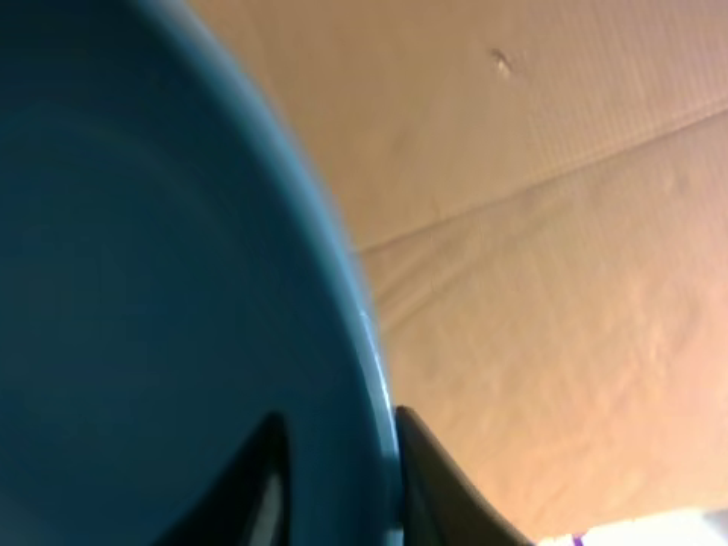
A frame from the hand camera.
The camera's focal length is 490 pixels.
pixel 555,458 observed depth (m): 0.552
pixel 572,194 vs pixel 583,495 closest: pixel 572,194
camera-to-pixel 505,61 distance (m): 0.438
